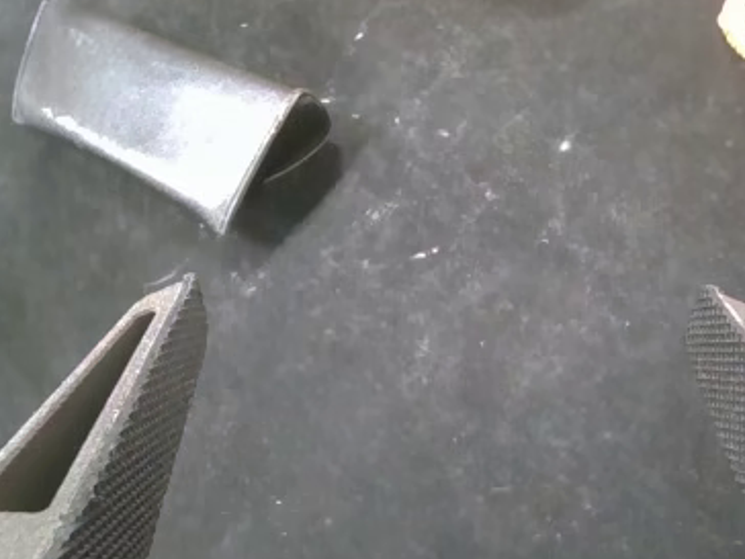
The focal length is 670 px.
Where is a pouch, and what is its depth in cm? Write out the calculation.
Pixel: (166, 113)
Edge pixels: (142, 176), (190, 52)
Size in the image = √((190 - 142)² + (176 - 52)²) = 133 px
Real size ≈ 6.1 cm
Distance from the camera = focal length × real size / size in the image = 670 × 6.1 / 133 = 30.7 cm
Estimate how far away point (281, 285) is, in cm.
28.8
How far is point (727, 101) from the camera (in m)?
0.261
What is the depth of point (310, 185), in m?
0.303
